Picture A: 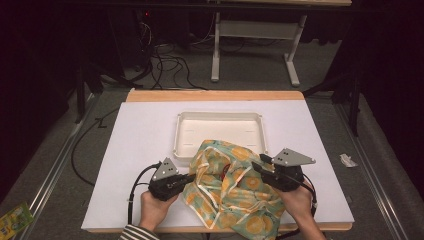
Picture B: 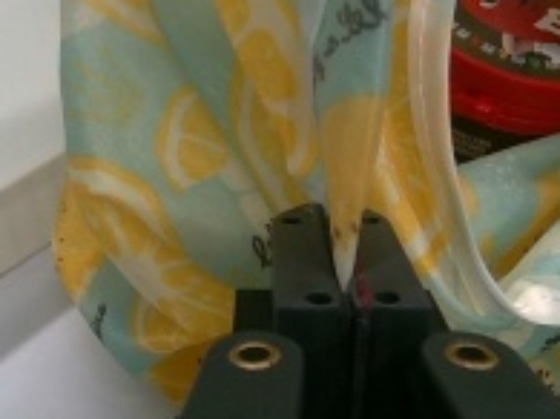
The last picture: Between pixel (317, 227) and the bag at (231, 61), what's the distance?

~40 millimetres

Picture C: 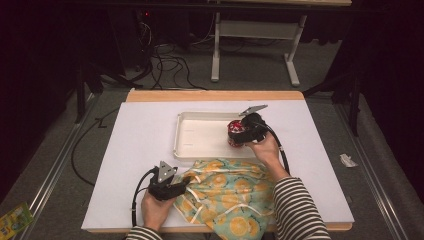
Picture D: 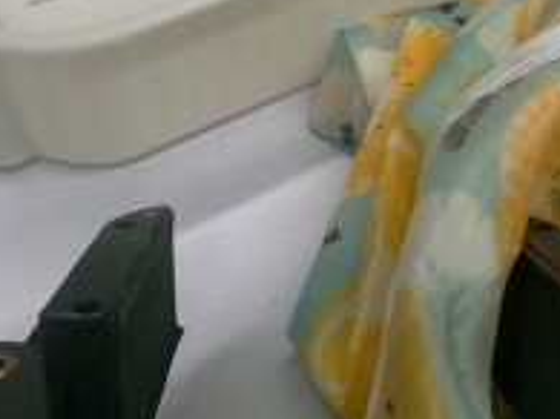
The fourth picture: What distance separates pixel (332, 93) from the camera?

Around 145 millimetres.

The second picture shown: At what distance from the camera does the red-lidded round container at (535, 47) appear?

Approximately 164 millimetres.

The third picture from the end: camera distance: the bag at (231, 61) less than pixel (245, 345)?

No

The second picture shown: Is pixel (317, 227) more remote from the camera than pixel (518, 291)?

No

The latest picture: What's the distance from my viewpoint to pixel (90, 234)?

Its depth is about 128 millimetres.

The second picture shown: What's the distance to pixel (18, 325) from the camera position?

It's 172 millimetres away.

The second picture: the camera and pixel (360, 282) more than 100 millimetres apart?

No

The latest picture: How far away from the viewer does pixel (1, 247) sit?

The camera is 125 millimetres from pixel (1, 247).

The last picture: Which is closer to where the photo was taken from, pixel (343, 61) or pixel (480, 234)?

Pixel (480, 234) sits closer.

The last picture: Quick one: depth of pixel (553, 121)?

It's roughly 82 millimetres from the lens.

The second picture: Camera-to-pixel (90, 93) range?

The camera is 130 millimetres from pixel (90, 93).

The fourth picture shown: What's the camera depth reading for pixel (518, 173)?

About 77 millimetres.

